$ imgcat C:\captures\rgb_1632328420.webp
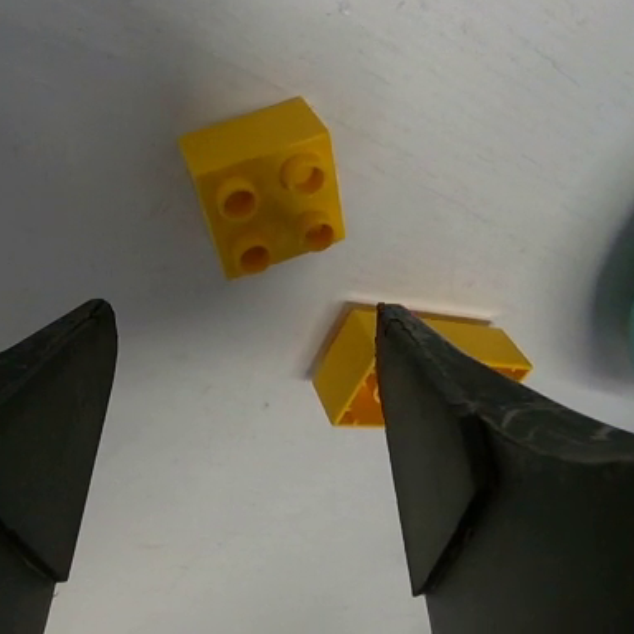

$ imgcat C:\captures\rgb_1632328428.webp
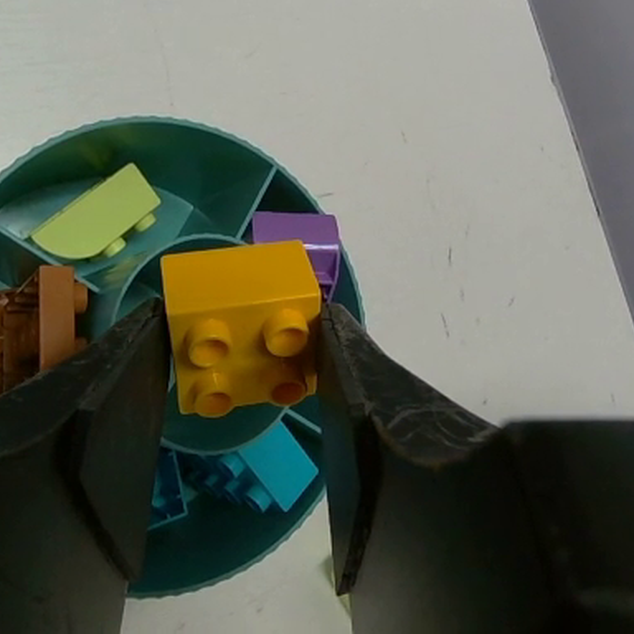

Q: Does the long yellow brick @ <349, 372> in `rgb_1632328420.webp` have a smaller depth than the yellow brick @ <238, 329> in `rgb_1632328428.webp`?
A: No
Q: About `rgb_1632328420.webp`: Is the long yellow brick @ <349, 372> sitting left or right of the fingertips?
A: right
